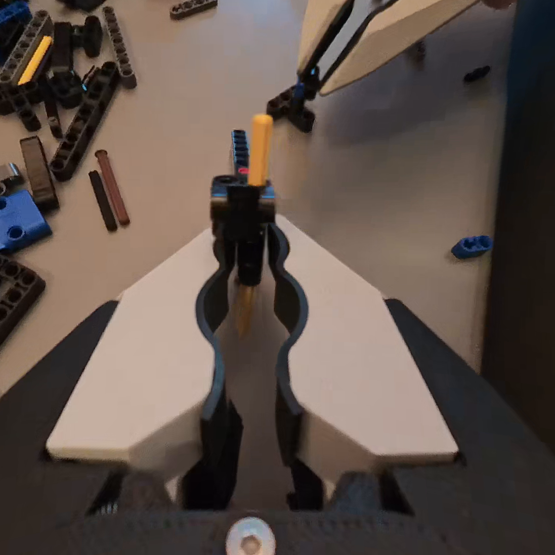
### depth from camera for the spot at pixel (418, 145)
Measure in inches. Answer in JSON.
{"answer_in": 8.4}

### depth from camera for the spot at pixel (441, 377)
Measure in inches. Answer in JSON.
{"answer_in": 3.1}

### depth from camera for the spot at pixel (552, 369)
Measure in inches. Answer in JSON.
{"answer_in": 6.1}

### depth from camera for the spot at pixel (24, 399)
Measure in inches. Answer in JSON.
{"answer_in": 2.8}

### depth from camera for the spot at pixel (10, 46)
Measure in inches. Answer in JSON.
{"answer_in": 7.8}

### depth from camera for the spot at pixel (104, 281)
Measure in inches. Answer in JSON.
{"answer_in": 6.5}

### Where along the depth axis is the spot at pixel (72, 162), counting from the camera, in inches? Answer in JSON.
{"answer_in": 7.0}

